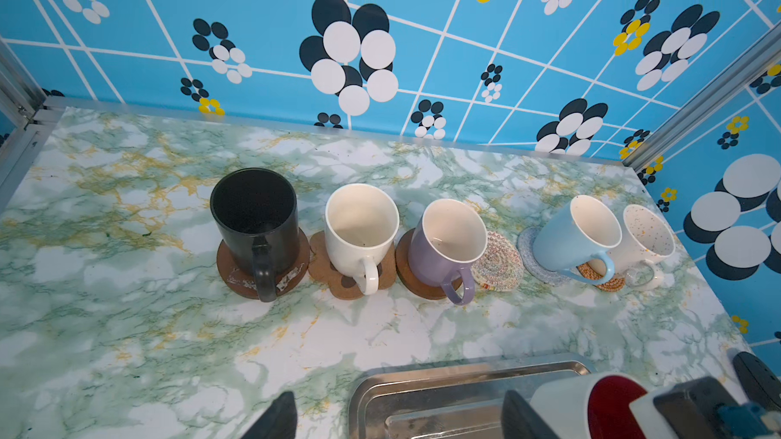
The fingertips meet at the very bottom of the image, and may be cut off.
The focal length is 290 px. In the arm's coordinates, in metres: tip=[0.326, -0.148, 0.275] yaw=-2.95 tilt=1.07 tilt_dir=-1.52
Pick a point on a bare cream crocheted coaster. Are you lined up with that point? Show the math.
Bare cream crocheted coaster: pixel (497, 264)
Spot straight below the gripper: (328, 434)
Error right in the picture ≈ 0.237 m
Error up in the picture ≈ 0.218 m
Picture right, in the arm's axes = (cos(yaw), sin(yaw)) = (cos(-2.95), sin(-2.95)) = (-0.982, -0.190)
Picture up, in the arm's axes = (-sin(yaw), cos(yaw)) = (0.190, -0.982)
Move = error right × picture right + error up × picture up = 0.237 × (-0.982, -0.190) + 0.218 × (0.190, -0.982) = (-0.191, -0.259) m
New position = tip + move = (0.326, -0.148) + (-0.191, -0.259) = (0.135, -0.407) m
Length of the move = √((-0.191)² + (-0.259)²) = 0.322 m
Lined up (within 0.02 m)? 0.322 ≥ 0.02, so no
